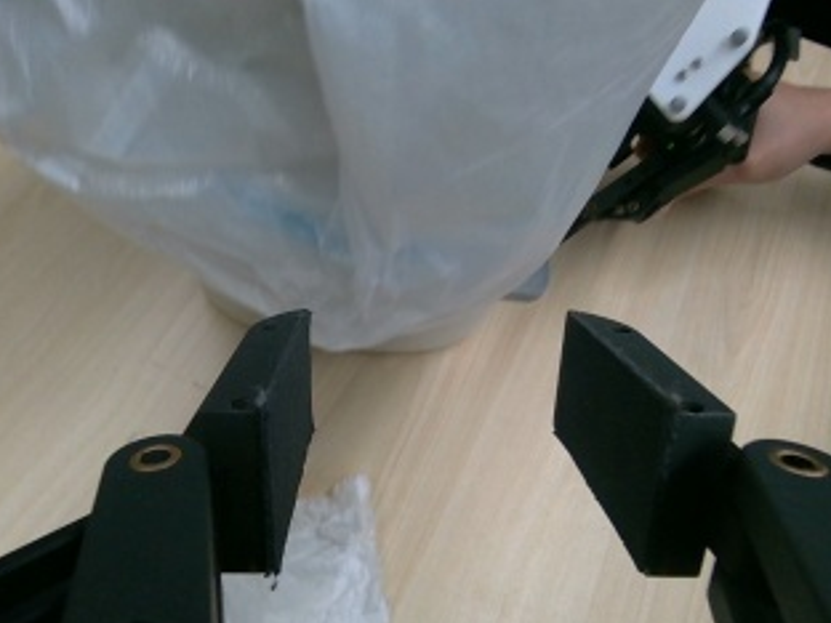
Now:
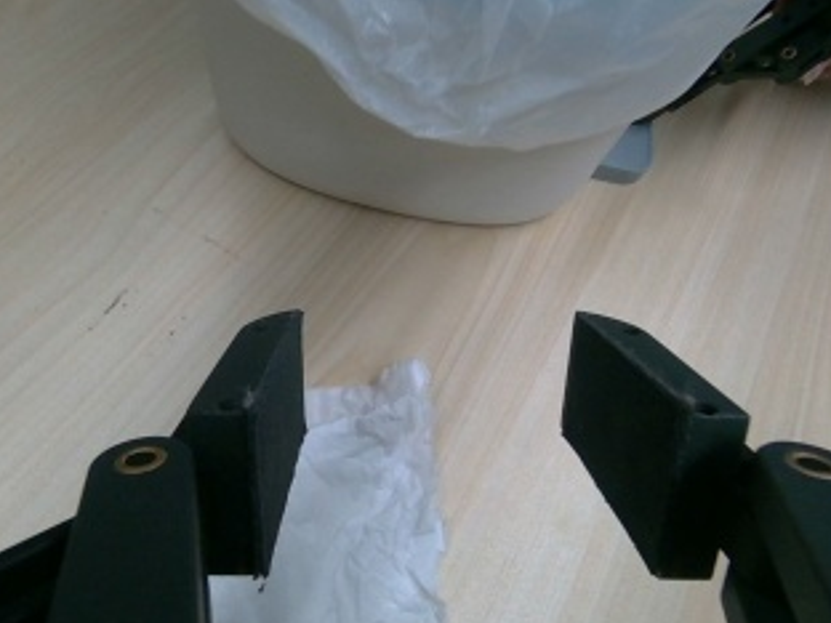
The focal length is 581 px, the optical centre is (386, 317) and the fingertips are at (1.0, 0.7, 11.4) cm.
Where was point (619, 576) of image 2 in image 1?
out of view
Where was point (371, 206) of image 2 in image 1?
[322, 345]
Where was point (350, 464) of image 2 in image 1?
[313, 562]
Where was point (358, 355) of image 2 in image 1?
[317, 471]
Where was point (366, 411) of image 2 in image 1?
[323, 519]
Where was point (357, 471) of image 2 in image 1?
[319, 567]
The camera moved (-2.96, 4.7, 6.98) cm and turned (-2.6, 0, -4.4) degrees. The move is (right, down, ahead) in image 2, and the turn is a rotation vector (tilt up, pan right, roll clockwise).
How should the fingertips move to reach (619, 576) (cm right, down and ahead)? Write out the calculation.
In image 1: out of view, so can't triangulate
Depth ≈ 20.6 cm
Right of the camera = (x - centre x) · depth / focal length = (619 - 386) · 20.6 / 581 = 8.3 cm
Down from the camera = (y - centre y) · depth / focal length = (576 - 317) · 20.6 / 581 = 9.2 cm
From the fingertips = (right, down, depth) - fingertips = (8.3, 9.2, 20.6) - (1.0, 0.7, 11.4) = (7.3, 8.5, 9.2) cm
Would the fingertips close on that exact spot? no
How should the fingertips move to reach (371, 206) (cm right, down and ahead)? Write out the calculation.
In image 1: (322, 345)
Lens distortion: small
Without the rotation = (322, 345) rotated by (2.6, 0, 4.4) degrees = (321, 314)
Disparity in y = 314 - 206 = 108 px
Pixels from centre = 314 - 317 = -3 px
Depth = (focal length · move down - pixels from centre · move ahead) / disparity = (581 · 4.7 - (-3) · 6.98) / 108 = (2730.7 - (-20.94)) / 108 = 2751.64 / 108 = 25.5 cm
Right of the camera = (x - centre x) · depth / focal length = (371 - 386) · 25.5 / 581 = -0.7 cm
Down from the camera = (y - centre y) · depth / focal length = (206 - 317) · 25.5 / 581 = -4.9 cm
From the fingertips = (right, down, depth) - fingertips = (-0.7, -4.9, 25.5) - (1.0, 0.7, 11.4) = (-1.7, -5.6, 14.1) cm
Would the fingertips close on that exact spot? no
